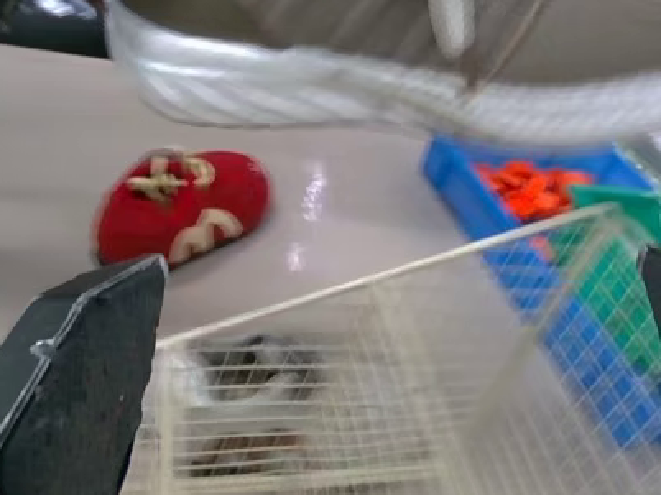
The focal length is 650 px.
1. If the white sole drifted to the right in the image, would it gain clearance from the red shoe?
yes
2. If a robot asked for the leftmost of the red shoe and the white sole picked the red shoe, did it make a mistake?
no
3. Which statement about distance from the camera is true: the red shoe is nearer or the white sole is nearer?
the white sole is nearer
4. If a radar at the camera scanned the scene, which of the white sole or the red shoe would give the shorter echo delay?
the white sole
